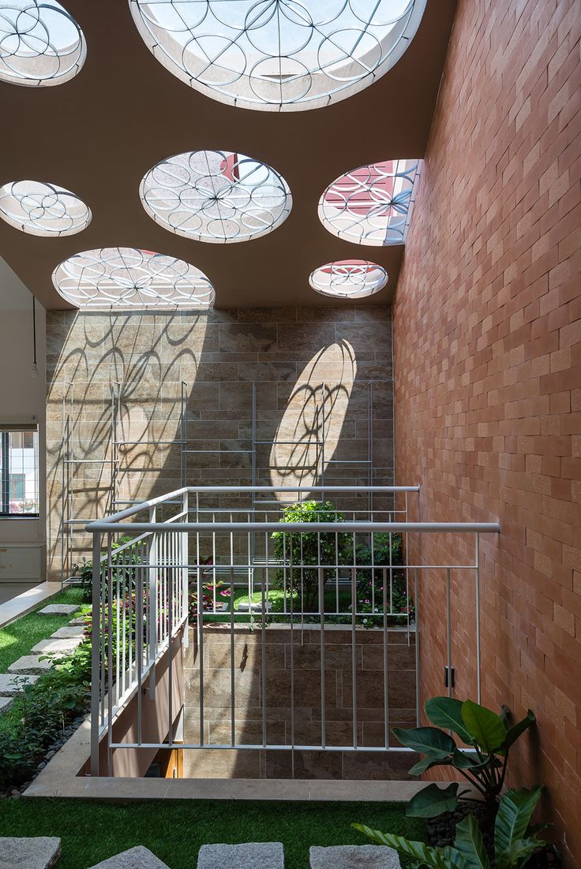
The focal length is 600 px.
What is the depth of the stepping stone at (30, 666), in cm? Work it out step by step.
Edge pixels: (9, 665), (52, 664)
Actual span ≈ 30.3 cm
Span in the image = √((52 - 9)² + (665 - 664)²) = 43 px
Distance = focal length × actual span / span in the image = 600 × 30.3 / 43 = 422.8 cm
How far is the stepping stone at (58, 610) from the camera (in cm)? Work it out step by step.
Edge pixels: (40, 609), (78, 609)
Actual span ≈ 37.2 cm
Span in the image = 78 - 40 = 38 px
Distance = focal length × actual span / span in the image = 600 × 37.2 / 38 = 587.4 cm
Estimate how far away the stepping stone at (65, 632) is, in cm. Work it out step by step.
Edge pixels: (51, 634), (84, 632)
Actual span ≈ 27.6 cm
Span in the image = √((84 - 51)² + (634 - 632)²) = 33 px
Distance = focal length × actual span / span in the image = 600 × 27.6 / 33 = 501.8 cm
